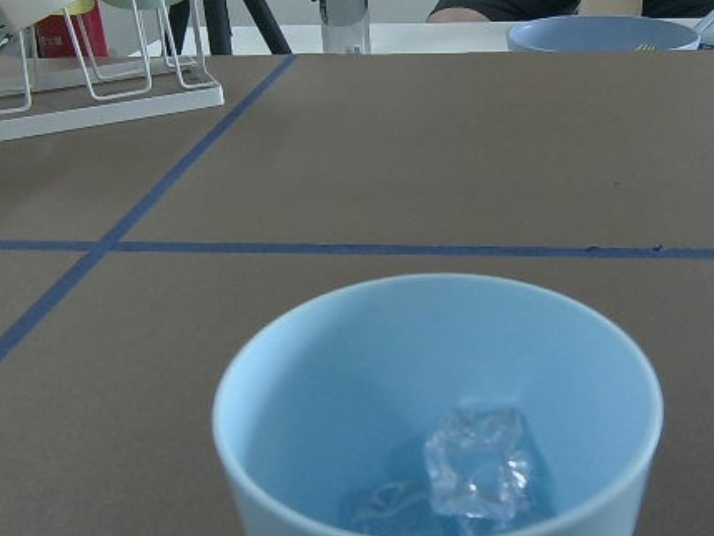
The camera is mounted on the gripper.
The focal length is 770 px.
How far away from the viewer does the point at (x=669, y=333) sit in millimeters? Approx. 293 millimetres
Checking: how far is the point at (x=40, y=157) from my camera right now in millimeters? Approx. 521 millimetres
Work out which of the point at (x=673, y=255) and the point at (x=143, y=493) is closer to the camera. The point at (x=143, y=493)
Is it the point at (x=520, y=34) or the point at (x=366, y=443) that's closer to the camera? The point at (x=366, y=443)
